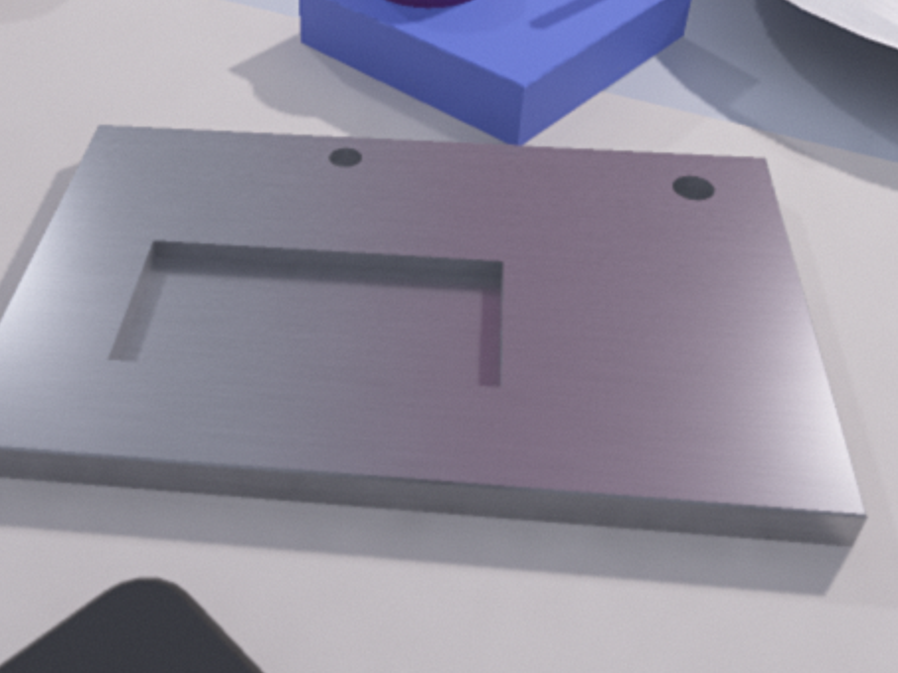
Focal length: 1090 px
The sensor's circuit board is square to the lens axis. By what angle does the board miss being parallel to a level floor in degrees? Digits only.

46

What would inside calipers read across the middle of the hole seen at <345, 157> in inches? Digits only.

0.3

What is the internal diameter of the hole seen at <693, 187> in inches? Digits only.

0.4

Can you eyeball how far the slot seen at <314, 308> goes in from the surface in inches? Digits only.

0.2

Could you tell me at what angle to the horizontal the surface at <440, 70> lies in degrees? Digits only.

90

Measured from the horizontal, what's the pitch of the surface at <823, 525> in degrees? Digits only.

90

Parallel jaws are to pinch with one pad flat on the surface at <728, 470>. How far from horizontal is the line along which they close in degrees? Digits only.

90

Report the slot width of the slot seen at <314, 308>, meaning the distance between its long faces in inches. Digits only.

1.5

